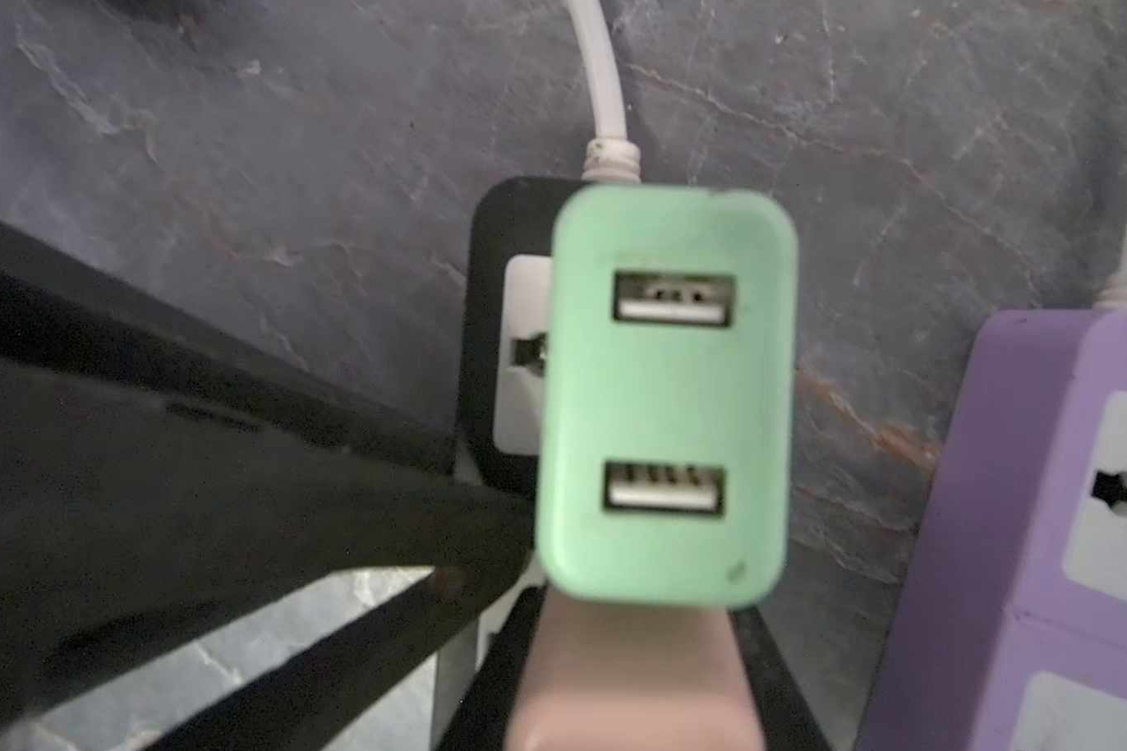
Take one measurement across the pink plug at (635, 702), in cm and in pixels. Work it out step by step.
True size: about 2.5 cm
Endpoints: (515, 702), (754, 702)
Size in pixels = 754 - 515 = 239 px
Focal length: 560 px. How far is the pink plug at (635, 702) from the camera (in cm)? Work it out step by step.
Depth = focal length * true size / size in pixels = 560 * 2.5 / 239 = 5.9 cm
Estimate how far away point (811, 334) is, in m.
0.133
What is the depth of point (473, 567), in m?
0.090
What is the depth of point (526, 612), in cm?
8.7
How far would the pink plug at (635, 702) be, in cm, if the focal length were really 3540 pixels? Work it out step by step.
Depth = focal length * true size / size in pixels = 3540 * 2.5 / 239 = 37.0 cm
